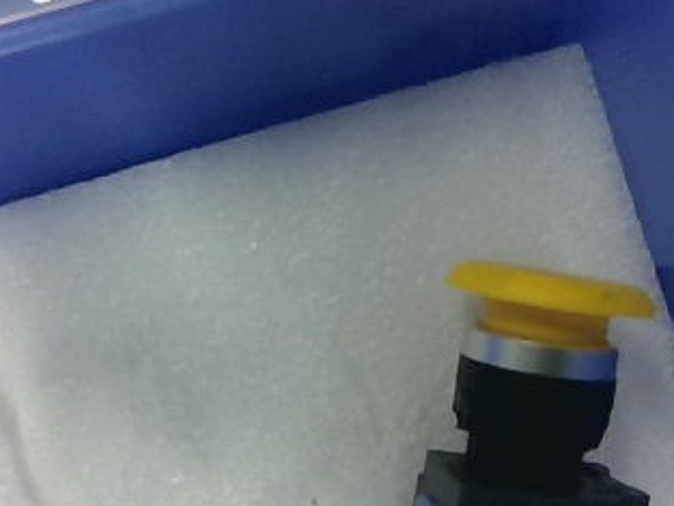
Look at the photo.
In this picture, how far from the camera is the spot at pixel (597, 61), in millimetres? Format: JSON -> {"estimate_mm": 203}
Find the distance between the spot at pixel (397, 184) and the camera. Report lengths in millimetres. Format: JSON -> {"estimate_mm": 203}
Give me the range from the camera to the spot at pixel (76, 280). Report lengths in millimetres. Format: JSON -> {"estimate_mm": 196}
